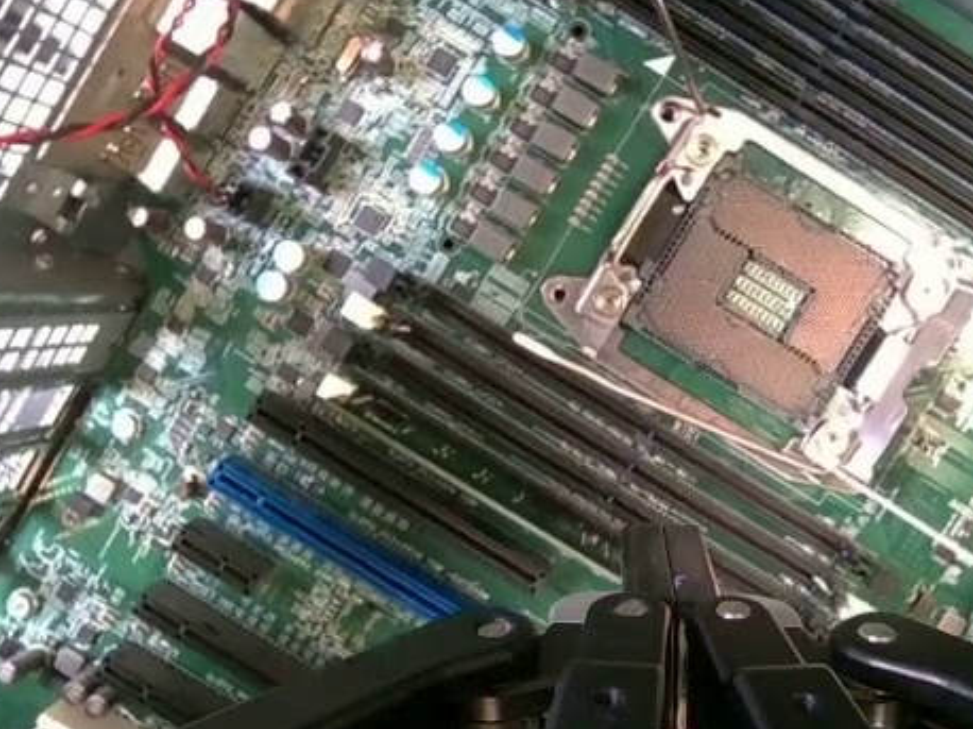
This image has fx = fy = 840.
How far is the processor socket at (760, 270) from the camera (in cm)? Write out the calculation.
Actual span ~ 8.0 cm
Endpoints: (675, 410), (831, 157)
Span in pixels = sqrt((831 - 675)**2 + (410 - 157)**2) = 297 px
Distance from the camera = focal length * actual span / span in pixels = 840 * 8.0 / 297 = 22.6 cm
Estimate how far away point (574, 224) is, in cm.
22.4
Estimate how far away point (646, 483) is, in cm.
22.2
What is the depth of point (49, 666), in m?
0.231
